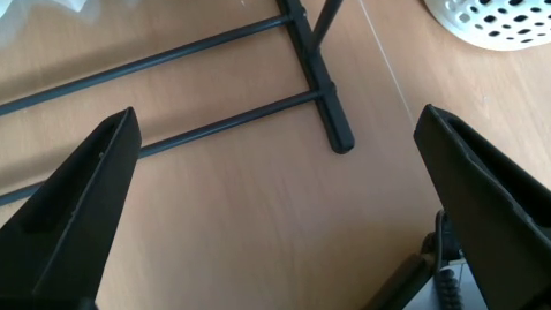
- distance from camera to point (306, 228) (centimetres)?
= 73.4
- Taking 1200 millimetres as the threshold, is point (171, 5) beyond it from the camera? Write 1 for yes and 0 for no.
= 0
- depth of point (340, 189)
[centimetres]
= 74.8
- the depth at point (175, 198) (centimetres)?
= 71.6
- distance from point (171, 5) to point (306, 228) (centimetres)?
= 53.0
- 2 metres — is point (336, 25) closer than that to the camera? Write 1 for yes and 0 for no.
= 1
